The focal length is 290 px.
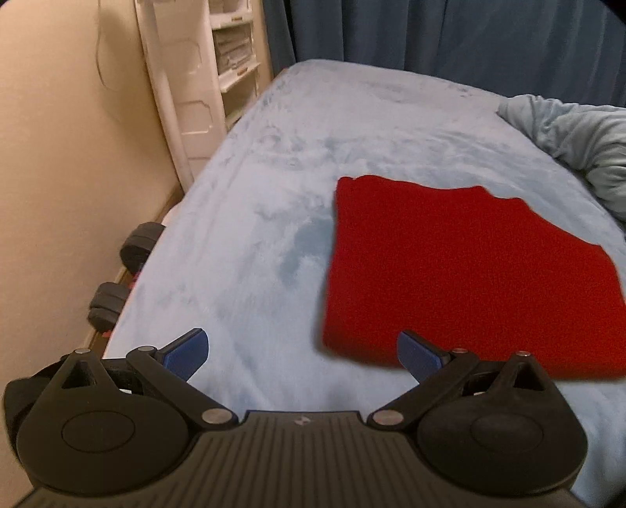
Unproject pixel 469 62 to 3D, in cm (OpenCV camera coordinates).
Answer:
(72.8, -89.0, 90.6)

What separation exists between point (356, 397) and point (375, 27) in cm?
131.5

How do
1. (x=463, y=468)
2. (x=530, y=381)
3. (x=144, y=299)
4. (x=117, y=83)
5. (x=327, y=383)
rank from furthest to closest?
(x=117, y=83) > (x=144, y=299) > (x=327, y=383) > (x=530, y=381) > (x=463, y=468)

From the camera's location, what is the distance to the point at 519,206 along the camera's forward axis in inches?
15.43

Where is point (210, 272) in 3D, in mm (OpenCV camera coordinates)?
(-112, 12, 331)

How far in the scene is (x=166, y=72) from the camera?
2.364 ft

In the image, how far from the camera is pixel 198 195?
1.422 ft

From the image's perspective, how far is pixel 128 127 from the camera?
0.724 m

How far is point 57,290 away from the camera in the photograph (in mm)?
532

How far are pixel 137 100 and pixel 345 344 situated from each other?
967 mm

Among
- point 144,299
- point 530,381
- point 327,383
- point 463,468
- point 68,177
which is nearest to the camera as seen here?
point 463,468

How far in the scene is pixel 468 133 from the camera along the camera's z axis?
63.0cm

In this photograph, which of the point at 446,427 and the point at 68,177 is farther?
the point at 68,177

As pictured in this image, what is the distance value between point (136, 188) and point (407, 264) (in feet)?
2.911

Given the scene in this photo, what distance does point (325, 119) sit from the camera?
24.41 inches

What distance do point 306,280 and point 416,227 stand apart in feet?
0.521

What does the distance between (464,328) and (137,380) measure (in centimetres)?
29.5

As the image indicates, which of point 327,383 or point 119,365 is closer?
point 119,365

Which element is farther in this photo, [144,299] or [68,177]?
[68,177]

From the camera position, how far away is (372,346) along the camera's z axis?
254 mm

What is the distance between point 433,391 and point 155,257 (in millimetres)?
370

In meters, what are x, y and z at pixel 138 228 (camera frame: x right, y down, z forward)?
(-0.501, -0.101, 0.765)

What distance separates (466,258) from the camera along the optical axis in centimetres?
33.0
